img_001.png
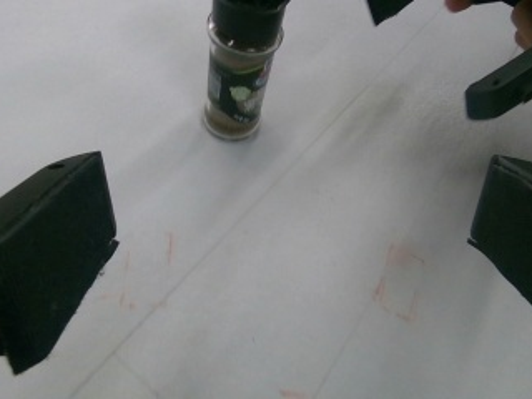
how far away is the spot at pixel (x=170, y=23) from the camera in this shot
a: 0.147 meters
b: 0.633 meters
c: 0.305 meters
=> c
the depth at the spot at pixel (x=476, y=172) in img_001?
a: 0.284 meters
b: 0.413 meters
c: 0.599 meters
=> a
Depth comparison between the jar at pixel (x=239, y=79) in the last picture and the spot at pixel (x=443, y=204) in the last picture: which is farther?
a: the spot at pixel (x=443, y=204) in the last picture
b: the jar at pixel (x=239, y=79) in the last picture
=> a
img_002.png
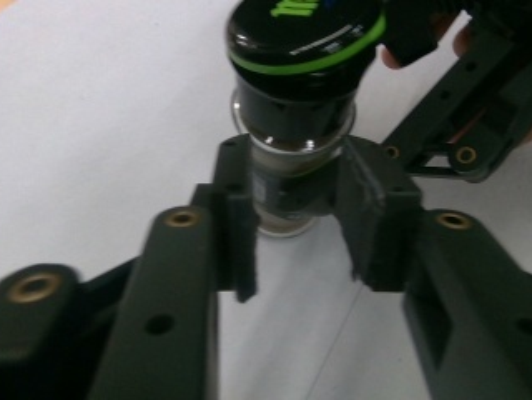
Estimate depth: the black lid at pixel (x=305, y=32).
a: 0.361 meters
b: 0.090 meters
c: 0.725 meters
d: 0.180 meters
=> b
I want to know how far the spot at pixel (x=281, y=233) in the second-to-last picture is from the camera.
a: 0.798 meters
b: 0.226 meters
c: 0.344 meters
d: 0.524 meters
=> b
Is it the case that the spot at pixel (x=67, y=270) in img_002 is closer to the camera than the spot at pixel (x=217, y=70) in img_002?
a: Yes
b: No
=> a
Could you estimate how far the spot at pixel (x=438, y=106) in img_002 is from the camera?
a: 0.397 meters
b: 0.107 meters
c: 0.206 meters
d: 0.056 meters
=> b
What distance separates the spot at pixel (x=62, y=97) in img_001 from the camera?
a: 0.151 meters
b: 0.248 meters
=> b
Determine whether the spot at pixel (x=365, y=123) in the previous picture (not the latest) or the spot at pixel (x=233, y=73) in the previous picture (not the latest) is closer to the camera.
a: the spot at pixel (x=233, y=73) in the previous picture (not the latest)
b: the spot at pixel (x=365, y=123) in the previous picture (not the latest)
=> a
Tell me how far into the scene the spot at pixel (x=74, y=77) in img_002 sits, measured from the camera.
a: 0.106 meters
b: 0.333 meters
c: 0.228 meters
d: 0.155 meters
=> c
